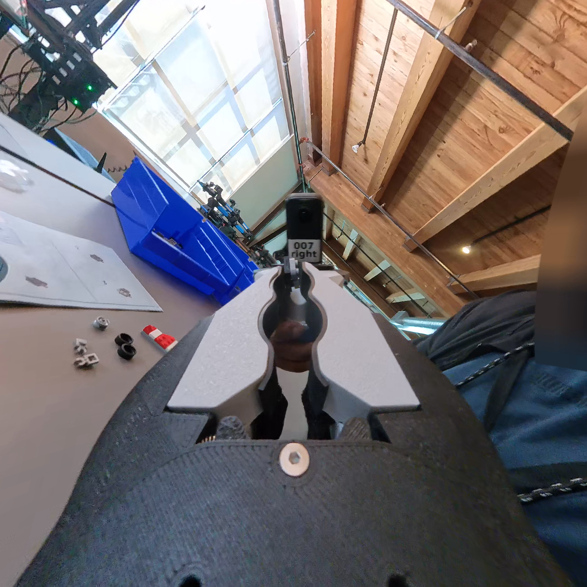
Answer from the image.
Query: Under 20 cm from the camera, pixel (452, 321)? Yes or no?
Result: No
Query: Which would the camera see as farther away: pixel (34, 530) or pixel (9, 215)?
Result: pixel (9, 215)
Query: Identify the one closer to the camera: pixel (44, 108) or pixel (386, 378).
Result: pixel (386, 378)
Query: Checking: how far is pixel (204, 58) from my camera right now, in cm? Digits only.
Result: 263.5
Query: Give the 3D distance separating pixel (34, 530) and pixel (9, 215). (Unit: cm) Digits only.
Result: 28.3
